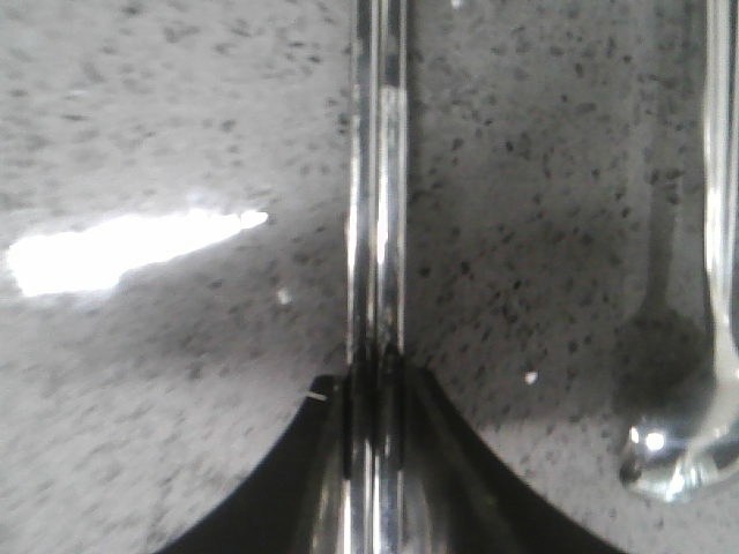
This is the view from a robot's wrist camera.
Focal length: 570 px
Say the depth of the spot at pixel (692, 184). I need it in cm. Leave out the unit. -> 11.8
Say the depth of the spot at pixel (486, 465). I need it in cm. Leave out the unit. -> 7.9
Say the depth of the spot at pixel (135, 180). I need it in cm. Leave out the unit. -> 11.1
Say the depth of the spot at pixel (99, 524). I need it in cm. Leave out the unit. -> 13.5
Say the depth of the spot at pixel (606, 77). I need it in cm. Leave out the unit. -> 11.0
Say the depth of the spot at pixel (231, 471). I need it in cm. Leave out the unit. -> 13.3
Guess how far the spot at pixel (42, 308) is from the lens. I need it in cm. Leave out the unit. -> 11.8
